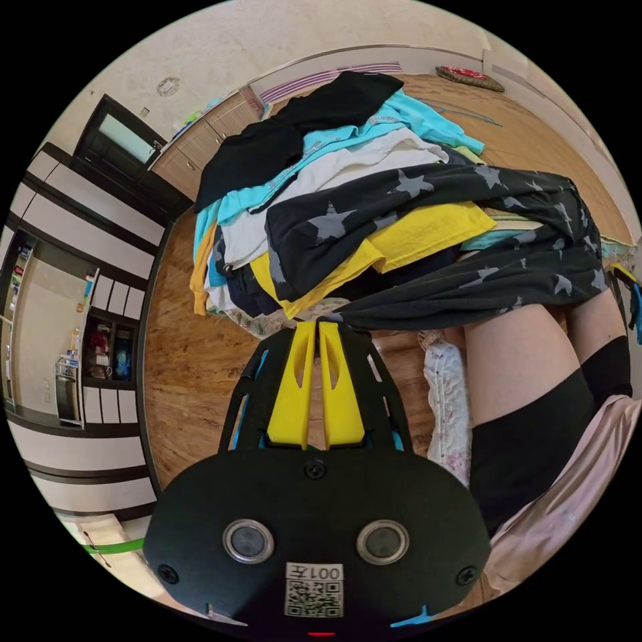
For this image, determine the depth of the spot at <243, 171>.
Somewhere near 0.332 m.
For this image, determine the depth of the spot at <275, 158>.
Somewhere near 0.303 m.
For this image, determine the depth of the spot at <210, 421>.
Somewhere near 1.001 m.
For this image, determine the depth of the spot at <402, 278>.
Somewhere near 0.303 m.
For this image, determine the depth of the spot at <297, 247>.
Somewhere near 0.274 m.
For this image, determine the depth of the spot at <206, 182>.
Somewhere near 0.369 m.
